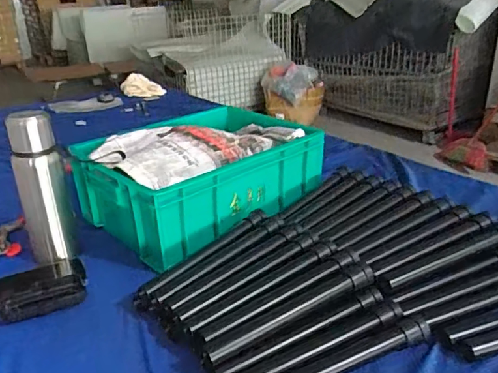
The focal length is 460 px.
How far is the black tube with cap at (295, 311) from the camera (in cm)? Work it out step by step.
Edge pixels: (208, 355), (371, 268)
Physical size ≈ 23.2 cm
Size in pixels = √((371 - 208)² + (355 - 268)²) = 185 px
Distance = focal length · physical size / size in pixels = 460 · 23.2 / 185 = 57.7 cm
